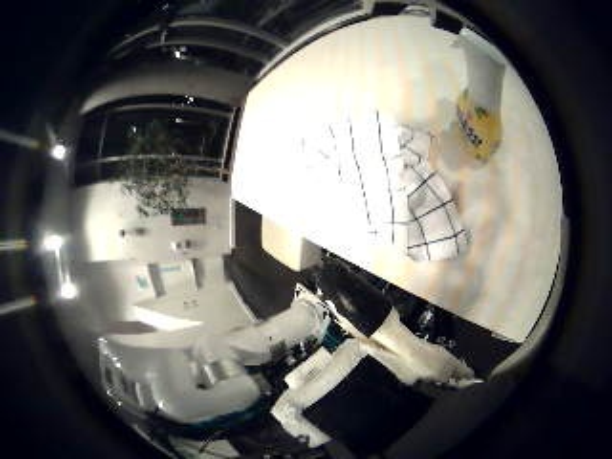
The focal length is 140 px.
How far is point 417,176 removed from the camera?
0.218 meters

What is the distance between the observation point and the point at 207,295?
3.346 metres

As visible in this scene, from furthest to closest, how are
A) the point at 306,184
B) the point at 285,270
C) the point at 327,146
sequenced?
the point at 285,270 > the point at 306,184 > the point at 327,146

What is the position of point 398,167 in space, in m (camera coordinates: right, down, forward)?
(0.157, -0.095, 0.199)

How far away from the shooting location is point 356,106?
1.032 feet

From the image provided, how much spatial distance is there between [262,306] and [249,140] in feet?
8.655

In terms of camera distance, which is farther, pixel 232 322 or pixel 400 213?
pixel 232 322

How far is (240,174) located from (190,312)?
13.462 feet

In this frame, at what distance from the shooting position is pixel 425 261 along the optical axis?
23.3 centimetres

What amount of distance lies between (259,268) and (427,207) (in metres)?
2.531

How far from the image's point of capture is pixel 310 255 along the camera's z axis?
3.598 feet

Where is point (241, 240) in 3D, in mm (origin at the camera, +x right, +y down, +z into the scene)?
(-1265, 298, 2937)

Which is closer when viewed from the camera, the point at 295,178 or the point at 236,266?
the point at 295,178

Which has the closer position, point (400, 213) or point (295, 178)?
point (400, 213)

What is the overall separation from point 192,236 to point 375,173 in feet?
11.593

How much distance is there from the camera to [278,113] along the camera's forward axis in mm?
597

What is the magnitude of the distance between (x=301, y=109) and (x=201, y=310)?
15.269 feet

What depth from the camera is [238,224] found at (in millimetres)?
3086

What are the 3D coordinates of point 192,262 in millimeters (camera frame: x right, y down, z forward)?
(-2782, 942, 3078)

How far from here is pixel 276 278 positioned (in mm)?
2000

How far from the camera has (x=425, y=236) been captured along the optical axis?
0.213 metres

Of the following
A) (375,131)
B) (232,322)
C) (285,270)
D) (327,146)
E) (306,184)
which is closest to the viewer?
(375,131)

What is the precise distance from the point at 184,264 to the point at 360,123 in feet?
14.185
